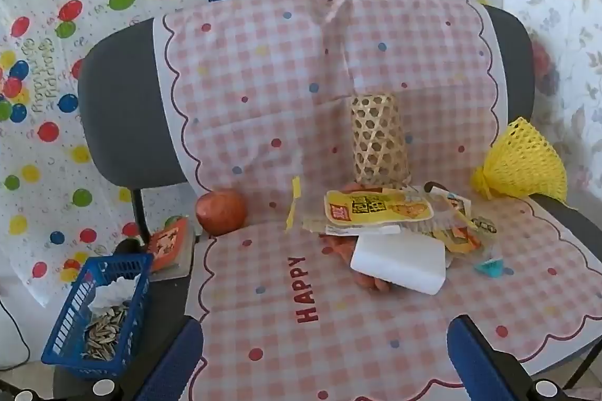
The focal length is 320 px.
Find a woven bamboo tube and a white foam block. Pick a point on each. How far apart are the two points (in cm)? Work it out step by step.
Woven bamboo tube: pixel (379, 152), depth ≈ 43.3 cm
White foam block: pixel (405, 259), depth ≈ 32.8 cm
Difference in the image plane ≈ 13.7 cm
Depth difference = 43.3 − 32.8 = 10.5 cm
Straight-line distance = √(difference in the image plane² + depth difference²) = √(13.7² + 10.5²) = 17.3 cm
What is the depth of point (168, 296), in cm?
38.2
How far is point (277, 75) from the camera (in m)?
0.416
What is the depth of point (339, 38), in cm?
41.7
